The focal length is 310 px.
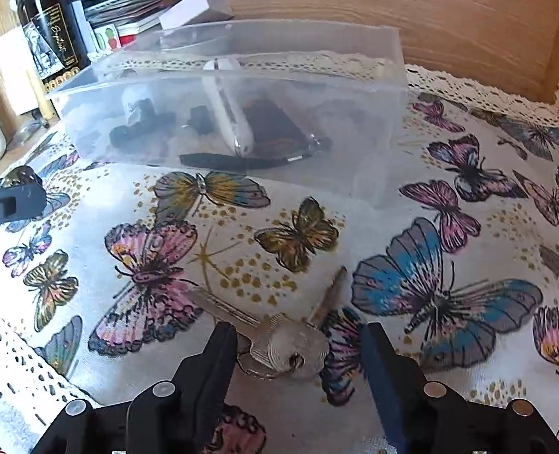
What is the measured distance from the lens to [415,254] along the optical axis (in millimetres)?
147

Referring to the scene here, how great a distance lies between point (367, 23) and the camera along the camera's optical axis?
1.038 ft

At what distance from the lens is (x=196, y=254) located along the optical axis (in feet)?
0.51

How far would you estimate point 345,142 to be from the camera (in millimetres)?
152

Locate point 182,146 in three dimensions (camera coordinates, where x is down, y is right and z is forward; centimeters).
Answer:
(-5.3, -6.3, 18.8)

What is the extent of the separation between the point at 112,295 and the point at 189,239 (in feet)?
0.17

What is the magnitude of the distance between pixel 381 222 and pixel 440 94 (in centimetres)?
21.2

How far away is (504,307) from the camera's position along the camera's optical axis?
104mm

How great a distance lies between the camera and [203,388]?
0.08 metres

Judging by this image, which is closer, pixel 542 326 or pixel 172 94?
pixel 542 326

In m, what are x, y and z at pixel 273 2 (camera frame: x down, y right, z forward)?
(-0.301, -0.014, 0.331)

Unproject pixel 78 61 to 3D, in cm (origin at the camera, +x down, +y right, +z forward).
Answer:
(-22.0, -26.1, 29.3)

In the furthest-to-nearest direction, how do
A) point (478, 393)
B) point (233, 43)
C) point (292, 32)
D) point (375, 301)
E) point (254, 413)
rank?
point (233, 43) > point (292, 32) > point (375, 301) > point (254, 413) > point (478, 393)

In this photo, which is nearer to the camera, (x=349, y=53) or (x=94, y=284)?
(x=94, y=284)

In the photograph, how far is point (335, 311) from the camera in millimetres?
130

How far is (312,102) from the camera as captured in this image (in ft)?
0.46

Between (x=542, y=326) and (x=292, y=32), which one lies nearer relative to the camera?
(x=542, y=326)

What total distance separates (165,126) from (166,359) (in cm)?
13.5

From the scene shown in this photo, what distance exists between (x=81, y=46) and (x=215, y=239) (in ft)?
1.19

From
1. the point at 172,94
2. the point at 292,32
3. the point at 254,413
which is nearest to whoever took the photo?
the point at 254,413

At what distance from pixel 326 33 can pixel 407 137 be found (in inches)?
5.04

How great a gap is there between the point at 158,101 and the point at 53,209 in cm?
12.5

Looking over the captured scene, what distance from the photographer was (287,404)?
0.341 ft
